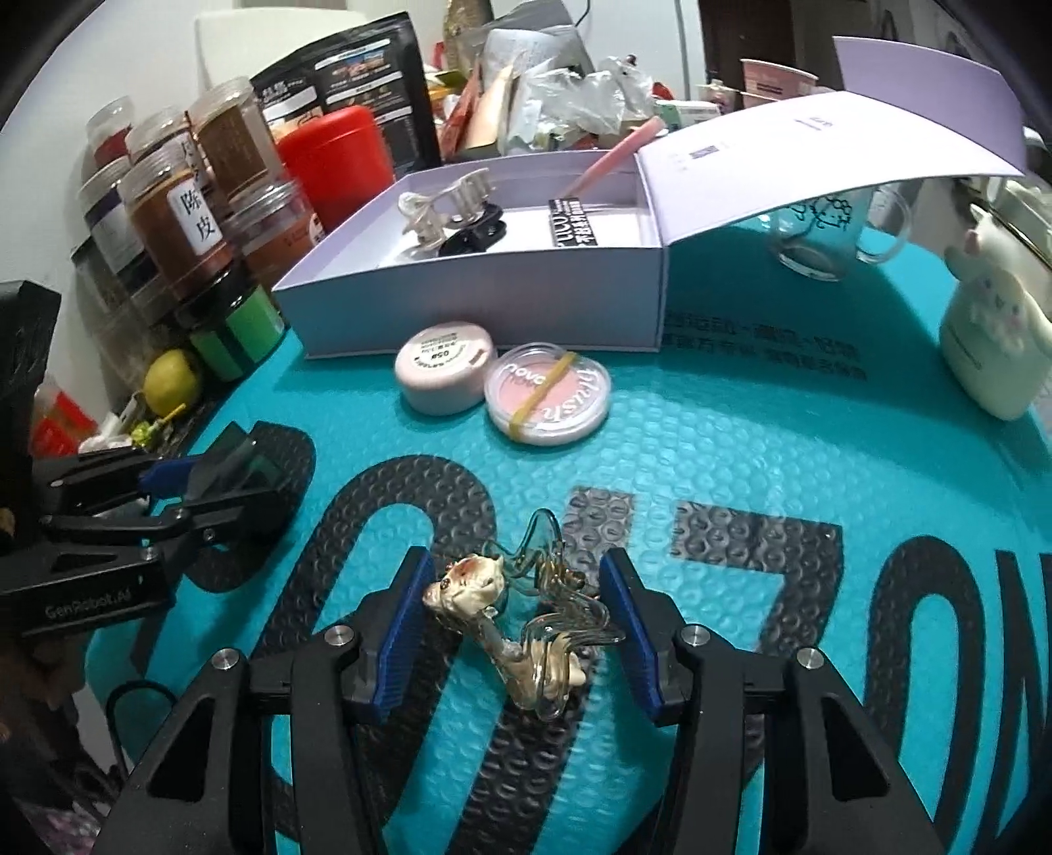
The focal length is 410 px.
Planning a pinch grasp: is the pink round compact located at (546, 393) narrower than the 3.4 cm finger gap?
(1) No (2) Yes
(1)
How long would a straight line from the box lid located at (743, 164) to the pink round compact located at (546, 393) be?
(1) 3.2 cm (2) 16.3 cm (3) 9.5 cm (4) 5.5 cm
(2)
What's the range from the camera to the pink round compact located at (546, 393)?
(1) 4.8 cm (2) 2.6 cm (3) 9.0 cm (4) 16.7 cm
(4)
